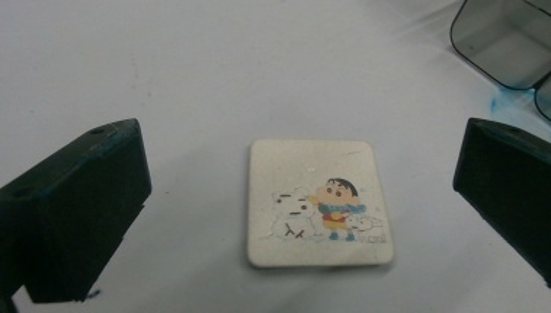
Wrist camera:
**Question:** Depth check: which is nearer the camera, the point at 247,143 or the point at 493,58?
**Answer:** the point at 247,143

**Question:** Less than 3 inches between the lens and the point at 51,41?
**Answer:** no

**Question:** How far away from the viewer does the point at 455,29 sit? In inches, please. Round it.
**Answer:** approx. 7 inches

